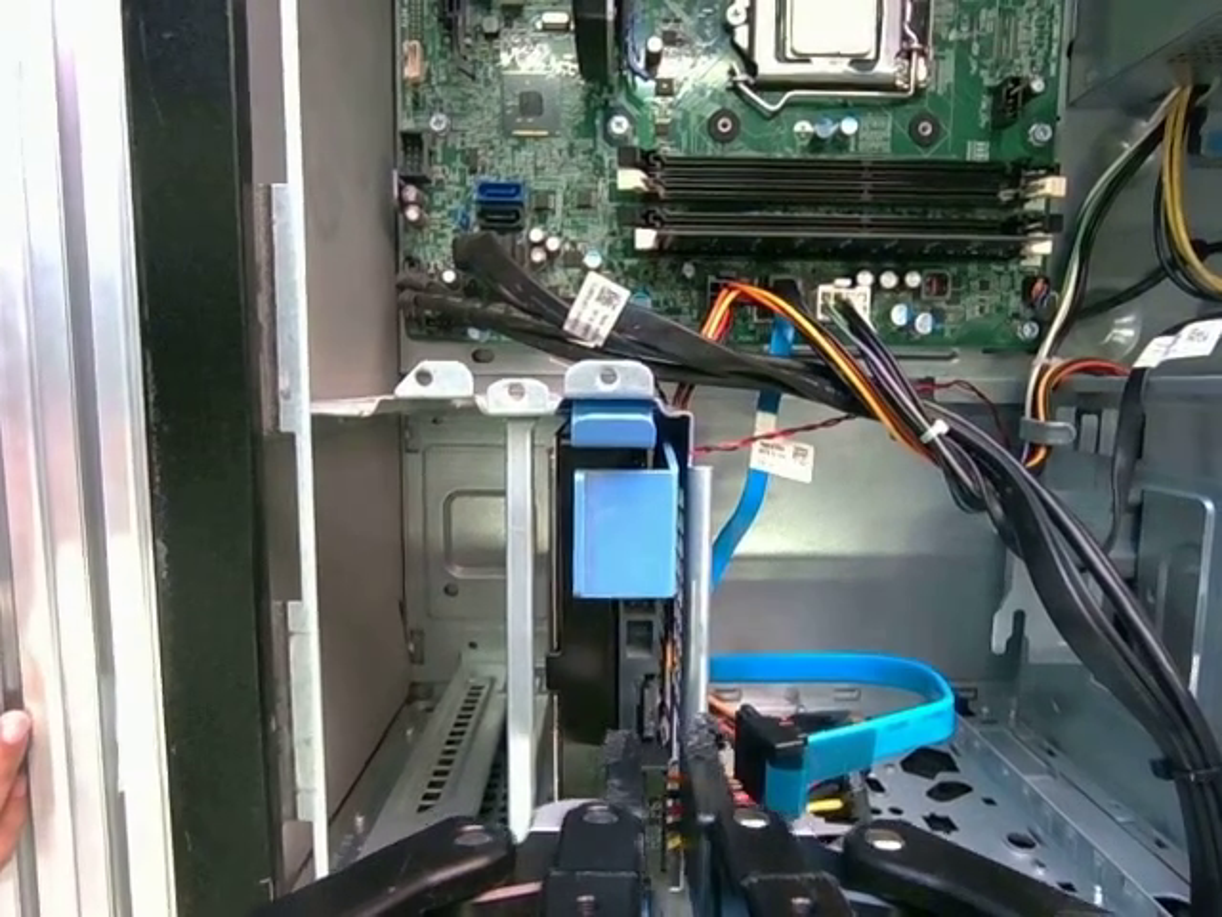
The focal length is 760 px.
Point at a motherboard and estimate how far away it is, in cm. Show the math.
Location: (854, 151)
Edges: (400, 175), (1058, 175)
Span in pixels = 1058 − 400 = 658 px
True span ≈ 23.5 cm
Distance from the camera = focal length × true span / span in pixels = 760 × 23.5 / 658 = 27.1 cm
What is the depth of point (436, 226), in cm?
27.8
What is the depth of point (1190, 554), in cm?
21.7
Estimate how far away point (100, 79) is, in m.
0.292
